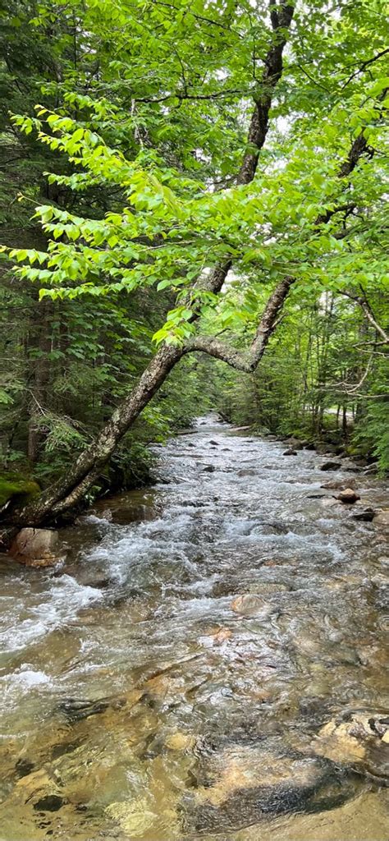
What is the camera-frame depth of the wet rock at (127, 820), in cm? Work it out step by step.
Opposite edges: (113, 802), (142, 837)
True size across the view ≈ 27.8 cm
Size in the image = sqrt((142 - 113)^2 + (837 - 802)^2) = 45 px
Focal length ≈ 430 px
Depth = focal length * true size / size in the image = 430 * 27.8 / 45 = 265.6 cm
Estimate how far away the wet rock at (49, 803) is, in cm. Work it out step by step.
Opposite edges: (33, 804), (65, 804)
True size across the view ≈ 20.2 cm
Size in the image = 65 - 33 = 32 px
Depth = focal length * true size / size in the image = 430 * 20.2 / 32 = 271.4 cm
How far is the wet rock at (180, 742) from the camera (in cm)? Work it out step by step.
Opposite edges: (165, 741), (196, 743)
True size across the view ≈ 24.0 cm
Size in the image = sqrt((196 - 165)^2 + (743 - 741)^2) = 31 px
Depth = focal length * true size / size in the image = 430 * 24.0 / 31 = 332.9 cm
